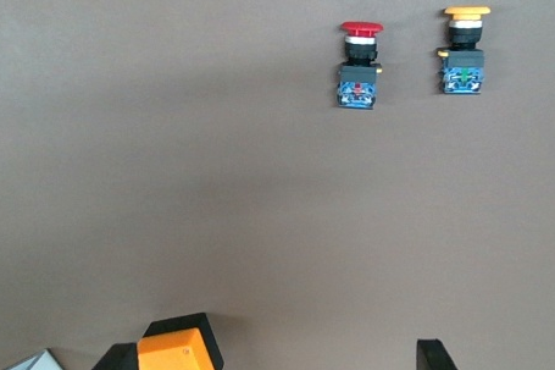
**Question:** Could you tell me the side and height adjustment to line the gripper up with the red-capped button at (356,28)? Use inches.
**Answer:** 2.2 inches to the right, then 6.4 inches up

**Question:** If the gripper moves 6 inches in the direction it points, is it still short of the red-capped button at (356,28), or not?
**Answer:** yes

